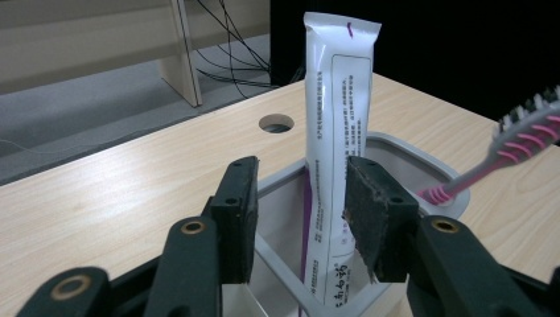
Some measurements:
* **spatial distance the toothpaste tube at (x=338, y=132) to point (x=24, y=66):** 148 centimetres.
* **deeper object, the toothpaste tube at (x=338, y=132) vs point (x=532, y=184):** Point (x=532, y=184).
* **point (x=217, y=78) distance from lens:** 192 centimetres.
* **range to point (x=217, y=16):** 145 centimetres.
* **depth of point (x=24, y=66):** 113 centimetres.
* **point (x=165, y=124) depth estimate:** 155 centimetres.
